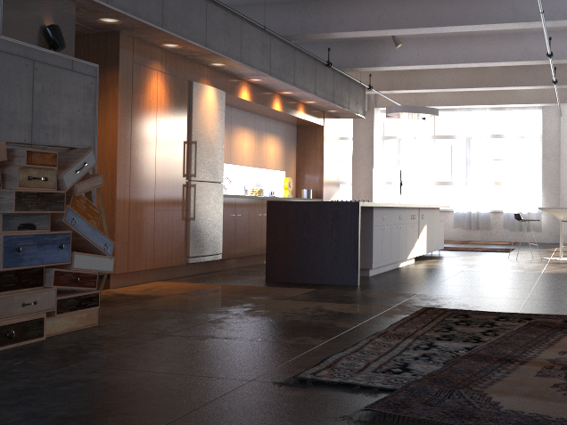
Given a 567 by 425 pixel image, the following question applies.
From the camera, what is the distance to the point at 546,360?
448cm

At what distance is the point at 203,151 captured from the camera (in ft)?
33.2

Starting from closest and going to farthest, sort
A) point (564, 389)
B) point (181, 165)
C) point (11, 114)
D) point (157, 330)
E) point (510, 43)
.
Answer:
1. point (564, 389)
2. point (157, 330)
3. point (11, 114)
4. point (181, 165)
5. point (510, 43)

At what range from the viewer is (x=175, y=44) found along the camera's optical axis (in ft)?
29.5

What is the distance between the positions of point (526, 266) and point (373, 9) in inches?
183

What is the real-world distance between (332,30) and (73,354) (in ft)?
25.8

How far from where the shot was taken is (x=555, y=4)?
34.2 feet

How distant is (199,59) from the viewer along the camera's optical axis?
9.86 m

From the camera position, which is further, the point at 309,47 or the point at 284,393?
the point at 309,47

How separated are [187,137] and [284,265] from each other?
202 cm

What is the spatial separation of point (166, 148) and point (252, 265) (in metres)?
3.07

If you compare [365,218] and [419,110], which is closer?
[365,218]

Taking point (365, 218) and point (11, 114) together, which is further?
point (365, 218)

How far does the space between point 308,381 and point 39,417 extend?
1331mm

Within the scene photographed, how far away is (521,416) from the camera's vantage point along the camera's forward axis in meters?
3.30

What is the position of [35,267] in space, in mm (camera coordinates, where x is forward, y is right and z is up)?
(5366, -1646, -365)

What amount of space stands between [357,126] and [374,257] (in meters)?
10.5

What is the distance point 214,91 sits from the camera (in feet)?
34.0

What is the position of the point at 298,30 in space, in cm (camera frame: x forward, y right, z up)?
(1174, 22, 272)

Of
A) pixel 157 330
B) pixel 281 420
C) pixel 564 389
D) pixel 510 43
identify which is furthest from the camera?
pixel 510 43

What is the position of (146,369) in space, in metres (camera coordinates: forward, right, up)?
(4.36, -0.74, -0.85)

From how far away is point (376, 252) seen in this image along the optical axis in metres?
10.3

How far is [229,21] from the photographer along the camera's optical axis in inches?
384
